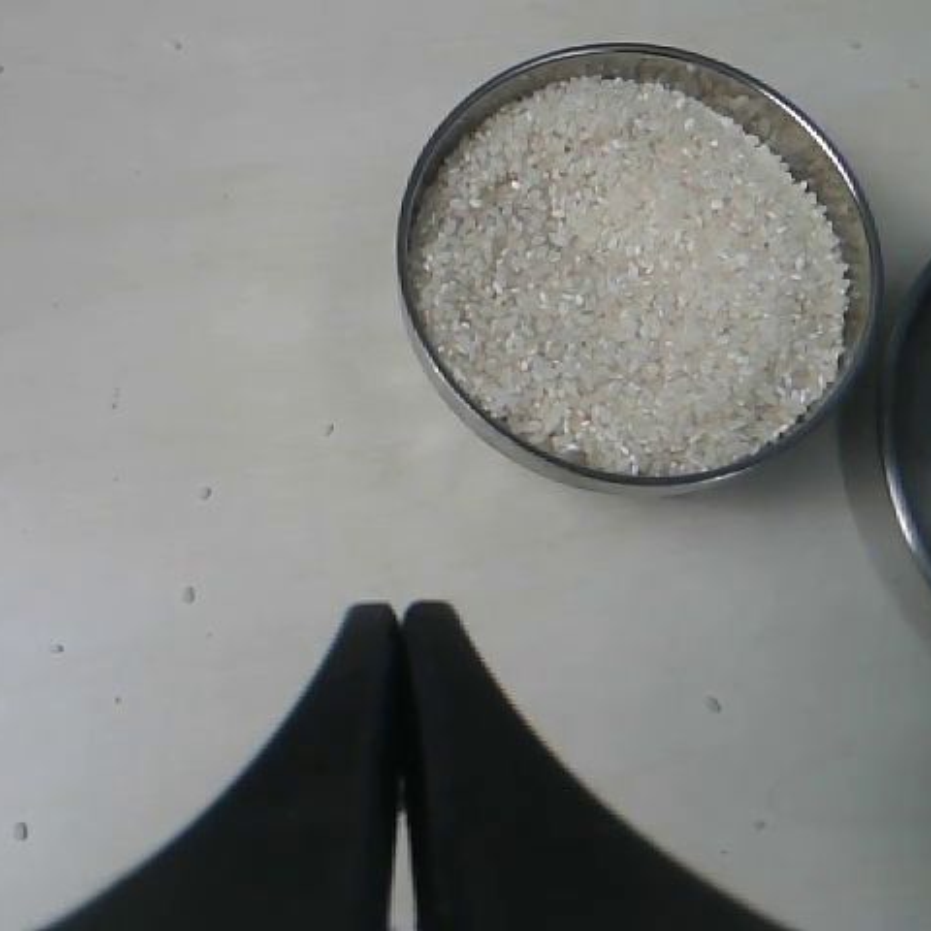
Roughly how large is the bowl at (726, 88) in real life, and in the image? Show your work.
Actual size ≈ 13.7 cm
Opposite edges: (397, 251), (881, 286)
Size in pixels = √((881 - 397)² + (286 - 251)²) = 485 px
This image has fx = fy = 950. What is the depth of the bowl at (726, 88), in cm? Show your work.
Distance from the camera = focal length × actual size / size in pixels = 950 × 13.7 / 485 = 26.8 cm
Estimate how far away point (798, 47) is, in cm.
37.3
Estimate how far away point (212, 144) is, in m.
0.358
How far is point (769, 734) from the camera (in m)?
0.298
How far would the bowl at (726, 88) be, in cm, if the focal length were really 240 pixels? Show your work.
Distance from the camera = focal length × actual size / size in pixels = 240 × 13.7 / 485 = 6.8 cm
